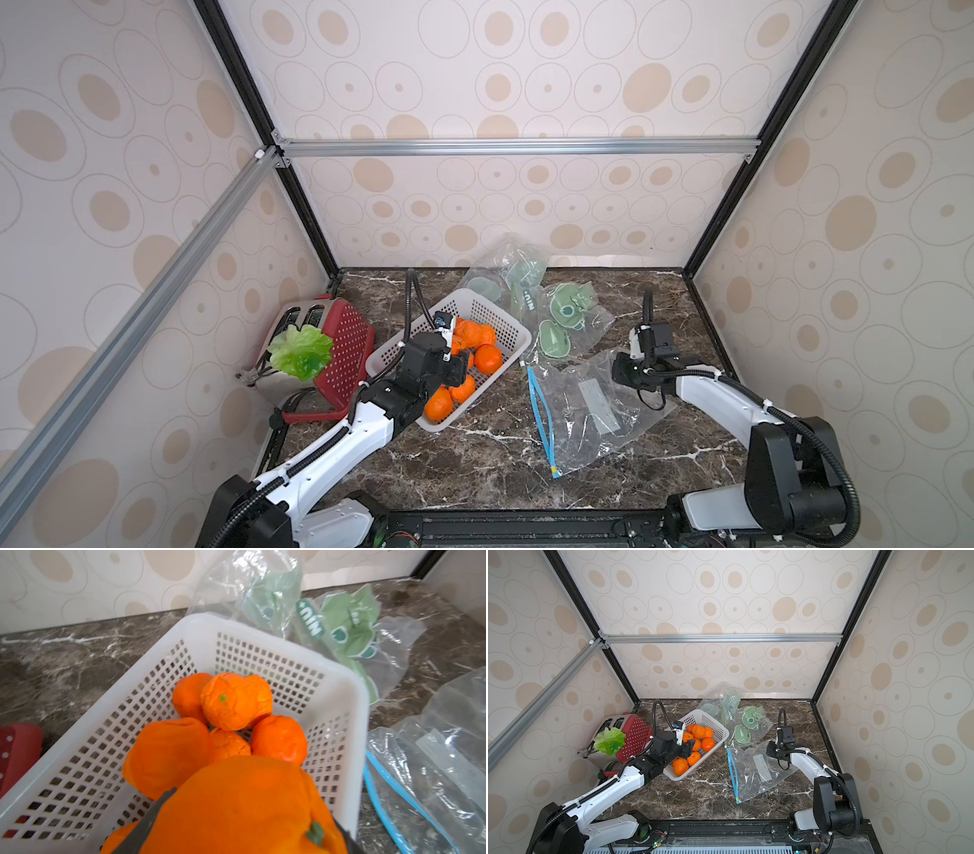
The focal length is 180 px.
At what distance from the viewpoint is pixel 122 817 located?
0.724 ft

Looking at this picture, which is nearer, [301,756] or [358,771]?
[358,771]

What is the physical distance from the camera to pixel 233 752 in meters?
0.21

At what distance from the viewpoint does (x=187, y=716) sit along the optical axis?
23.6cm

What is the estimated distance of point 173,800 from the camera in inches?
2.65

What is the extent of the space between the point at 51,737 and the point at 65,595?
29.7cm

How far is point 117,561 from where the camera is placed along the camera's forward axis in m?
0.35

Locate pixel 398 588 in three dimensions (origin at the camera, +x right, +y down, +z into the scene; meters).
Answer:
(0.452, -0.310, 0.531)

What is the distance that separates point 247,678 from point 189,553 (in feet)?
1.08

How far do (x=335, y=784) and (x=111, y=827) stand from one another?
26.2 centimetres

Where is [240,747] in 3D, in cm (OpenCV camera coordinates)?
(-0.3, 5.0, 21.6)

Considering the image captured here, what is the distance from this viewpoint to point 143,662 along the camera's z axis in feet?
0.70

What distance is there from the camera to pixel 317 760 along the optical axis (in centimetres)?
22.8

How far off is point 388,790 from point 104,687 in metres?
0.48

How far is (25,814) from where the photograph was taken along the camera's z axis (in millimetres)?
149

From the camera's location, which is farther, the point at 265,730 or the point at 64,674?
the point at 64,674

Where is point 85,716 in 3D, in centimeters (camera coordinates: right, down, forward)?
(-16.2, 1.4, 17.9)

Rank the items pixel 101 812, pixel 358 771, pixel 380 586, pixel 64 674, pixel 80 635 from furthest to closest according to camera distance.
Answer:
pixel 380 586
pixel 80 635
pixel 64 674
pixel 101 812
pixel 358 771

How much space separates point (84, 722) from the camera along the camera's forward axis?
176mm

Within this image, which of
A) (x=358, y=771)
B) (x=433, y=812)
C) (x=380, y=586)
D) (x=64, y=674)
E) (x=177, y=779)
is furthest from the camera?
(x=380, y=586)

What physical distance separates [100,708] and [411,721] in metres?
0.47

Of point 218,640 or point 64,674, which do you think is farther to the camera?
point 64,674

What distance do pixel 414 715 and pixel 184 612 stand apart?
1.679ft
